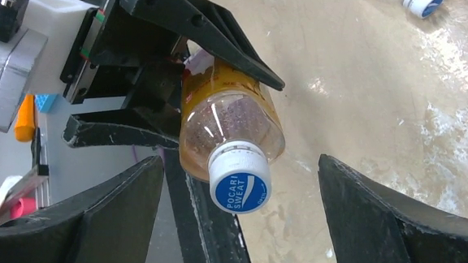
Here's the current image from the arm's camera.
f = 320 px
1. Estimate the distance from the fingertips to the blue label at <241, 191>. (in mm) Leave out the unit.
14
